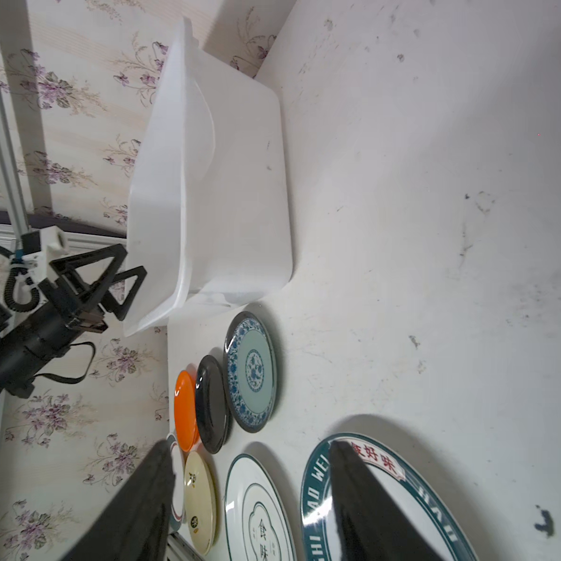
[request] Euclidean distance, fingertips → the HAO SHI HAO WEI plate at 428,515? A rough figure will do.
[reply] Looks like 21 centimeters.
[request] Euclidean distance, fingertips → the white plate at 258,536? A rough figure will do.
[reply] Looks like 42 centimeters.
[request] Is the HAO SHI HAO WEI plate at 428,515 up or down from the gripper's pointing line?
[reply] It's down.
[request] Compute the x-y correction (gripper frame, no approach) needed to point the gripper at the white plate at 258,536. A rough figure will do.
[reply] Move the gripper 2 centimeters to the right and 39 centimeters down.
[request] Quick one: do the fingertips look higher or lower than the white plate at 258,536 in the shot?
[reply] In the shot, the fingertips appear higher than the white plate at 258,536.
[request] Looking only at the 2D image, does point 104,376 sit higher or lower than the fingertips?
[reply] In the 2D image, point 104,376 appears higher than the fingertips.
